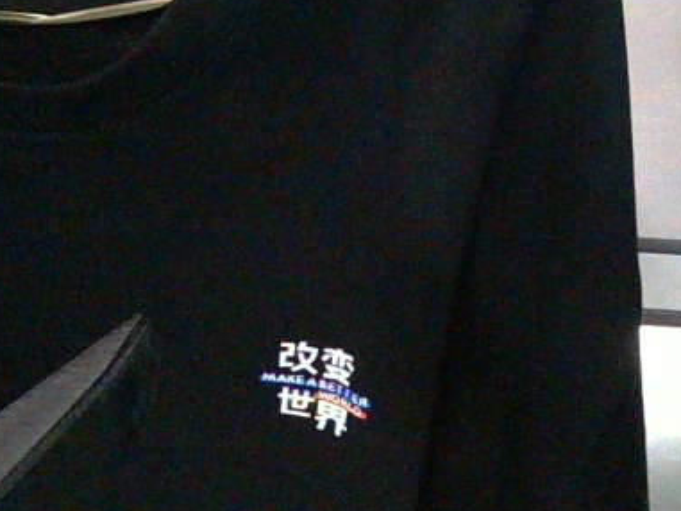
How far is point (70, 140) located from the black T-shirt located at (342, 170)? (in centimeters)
10.0 centimeters
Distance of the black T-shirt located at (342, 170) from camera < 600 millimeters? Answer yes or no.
yes
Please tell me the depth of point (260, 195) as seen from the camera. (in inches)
10.7 inches
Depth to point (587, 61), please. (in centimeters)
23.9 centimeters
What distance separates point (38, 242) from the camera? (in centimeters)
28.3 centimeters
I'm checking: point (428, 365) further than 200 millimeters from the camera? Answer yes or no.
yes
